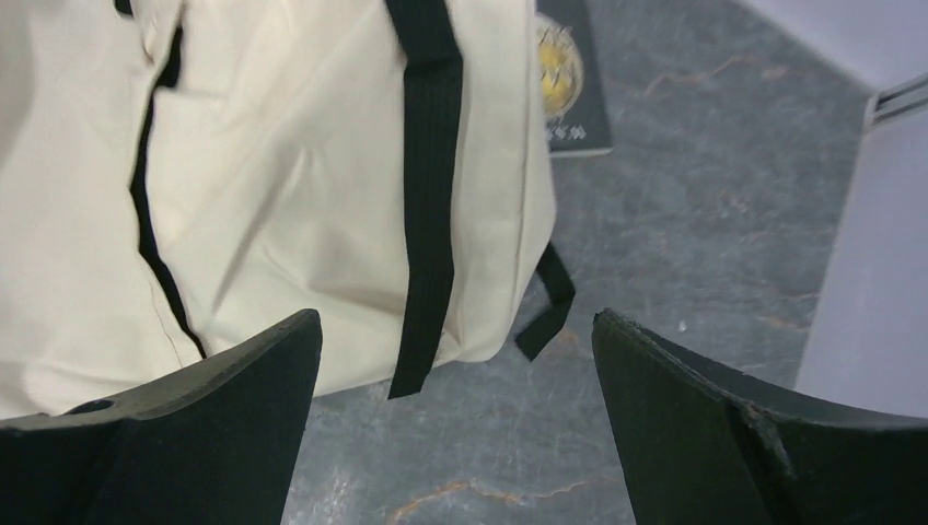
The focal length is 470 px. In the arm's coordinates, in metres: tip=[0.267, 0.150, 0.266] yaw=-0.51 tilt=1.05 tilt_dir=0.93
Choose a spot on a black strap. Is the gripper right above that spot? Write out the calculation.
Black strap: pixel (543, 328)
Where the gripper would land: (407, 325)
Offset right in the image ~ 0.138 m
Offset up in the image ~ 0.001 m
Image right, in the arm's axes = (cos(yaw), sin(yaw)) = (cos(-0.51), sin(-0.51)) = (0.873, -0.488)
Image up, in the arm's axes = (-sin(yaw), cos(yaw)) = (0.488, 0.873)
Move = offset right * image right + offset up * image up = 0.138 * (0.873, -0.488) + 0.001 * (0.488, 0.873) = (0.121, -0.066) m
Goal = tip + move = (0.267, 0.150) + (0.121, -0.066) = (0.388, 0.084) m
Length of the move = sqrt(0.121**2 + (-0.066)**2) = 0.138 m
Lined up (within 0.02 m)? 0.138 >= 0.02, so no
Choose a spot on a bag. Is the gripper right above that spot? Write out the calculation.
Bag: pixel (329, 137)
Where the gripper would land: (407, 325)
Offset right in the image ~ -0.044 m
Offset up in the image ~ 0.081 m
Image right, in the arm's axes = (cos(yaw), sin(yaw)) = (cos(-0.51), sin(-0.51)) = (0.873, -0.488)
Image up, in the arm's axes = (-sin(yaw), cos(yaw)) = (0.488, 0.873)
Move = offset right * image right + offset up * image up = -0.044 * (0.873, -0.488) + 0.081 * (0.488, 0.873) = (0.001, 0.092) m
Goal = tip + move = (0.267, 0.150) + (0.001, 0.092) = (0.268, 0.242) m
Length of the move = sqrt(0.001**2 + 0.092**2) = 0.092 m
Lined up (within 0.02 m)? 0.092 >= 0.02, so no
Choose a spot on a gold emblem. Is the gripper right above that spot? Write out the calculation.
Gold emblem: pixel (558, 54)
Where the gripper would land: (407, 325)
Offset right in the image ~ 0.150 m
Offset up in the image ~ 0.259 m
Image right, in the arm's axes = (cos(yaw), sin(yaw)) = (cos(-0.51), sin(-0.51)) = (0.873, -0.488)
Image up, in the arm's axes = (-sin(yaw), cos(yaw)) = (0.488, 0.873)
Move = offset right * image right + offset up * image up = 0.150 * (0.873, -0.488) + 0.259 * (0.488, 0.873) = (0.257, 0.153) m
Goal = tip + move = (0.267, 0.150) + (0.257, 0.153) = (0.524, 0.303) m
Length of the move = sqrt(0.257**2 + 0.153**2) = 0.299 m
Lined up (within 0.02 m)? 0.299 >= 0.02, so no
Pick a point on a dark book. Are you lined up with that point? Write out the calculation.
Dark book: pixel (571, 82)
Where the gripper would land: (407, 325)
Offset right in the image ~ 0.163 m
Offset up in the image ~ 0.232 m
Image right, in the arm's axes = (cos(yaw), sin(yaw)) = (cos(-0.51), sin(-0.51)) = (0.873, -0.488)
Image up, in the arm's axes = (-sin(yaw), cos(yaw)) = (0.488, 0.873)
Move = offset right * image right + offset up * image up = 0.163 * (0.873, -0.488) + 0.232 * (0.488, 0.873) = (0.256, 0.123) m
Goal = tip + move = (0.267, 0.150) + (0.256, 0.123) = (0.523, 0.273) m
Length of the move = sqrt(0.256**2 + 0.123**2) = 0.284 m
Lined up (within 0.02 m)? 0.284 >= 0.02, so no
